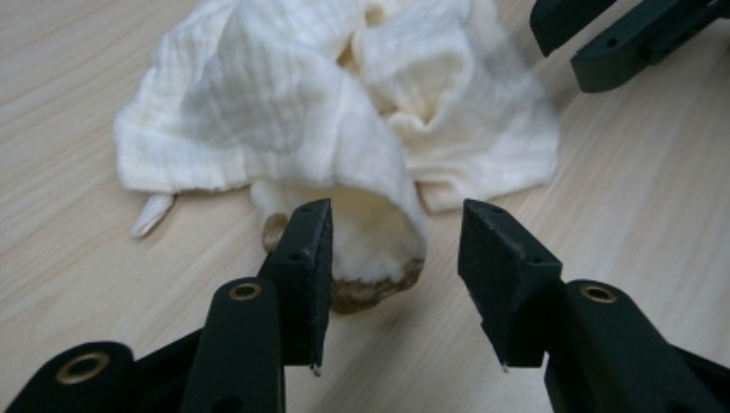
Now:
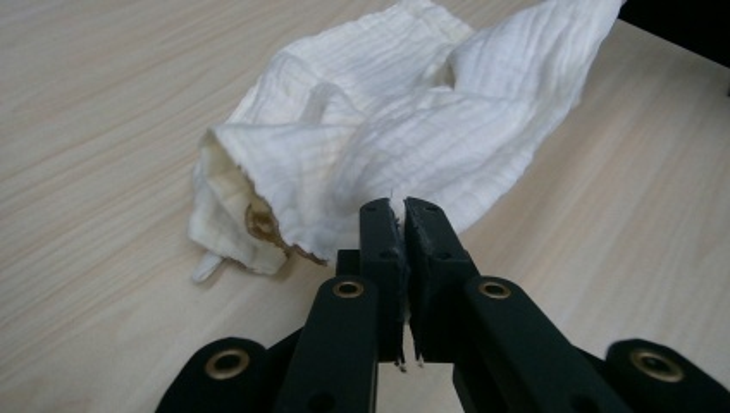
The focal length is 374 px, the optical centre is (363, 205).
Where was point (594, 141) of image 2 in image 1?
hidden
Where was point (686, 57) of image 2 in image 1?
out of view
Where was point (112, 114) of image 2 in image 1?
[36, 70]
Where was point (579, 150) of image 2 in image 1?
hidden
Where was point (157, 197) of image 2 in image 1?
[90, 158]
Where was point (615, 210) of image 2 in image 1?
[665, 120]
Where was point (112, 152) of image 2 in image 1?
[35, 112]
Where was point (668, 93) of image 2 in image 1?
out of view
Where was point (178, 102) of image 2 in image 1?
[115, 49]
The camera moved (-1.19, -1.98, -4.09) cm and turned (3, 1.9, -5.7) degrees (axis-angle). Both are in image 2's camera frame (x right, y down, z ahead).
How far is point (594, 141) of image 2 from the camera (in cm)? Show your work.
In image 1: hidden, so can't triangulate
Estimated depth ~ 24.5 cm
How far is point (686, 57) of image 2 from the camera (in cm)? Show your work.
In image 1: out of view, so can't triangulate
Estimated depth ~ 30.4 cm
